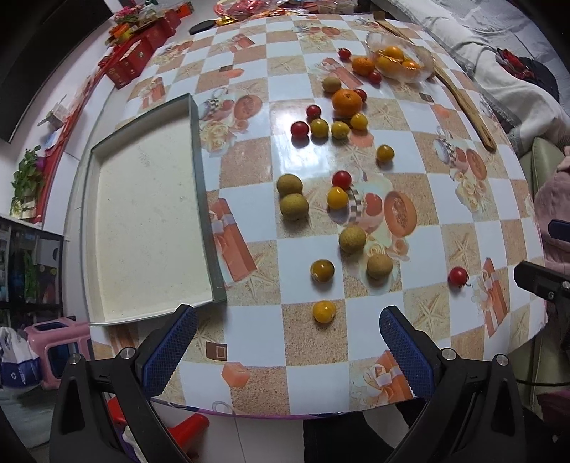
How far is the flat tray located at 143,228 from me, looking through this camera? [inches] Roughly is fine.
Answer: It's 9 in away.
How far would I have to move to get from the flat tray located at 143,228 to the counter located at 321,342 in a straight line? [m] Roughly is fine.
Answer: Around 0.25 m, point to point.
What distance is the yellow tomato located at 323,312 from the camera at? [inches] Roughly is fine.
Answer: Approximately 8 in.
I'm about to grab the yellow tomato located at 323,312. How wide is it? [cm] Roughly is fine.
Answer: It measures about 2 cm.
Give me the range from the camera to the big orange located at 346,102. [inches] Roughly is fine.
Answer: It's 9 in away.
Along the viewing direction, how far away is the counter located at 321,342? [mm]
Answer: Roughly 203 mm.
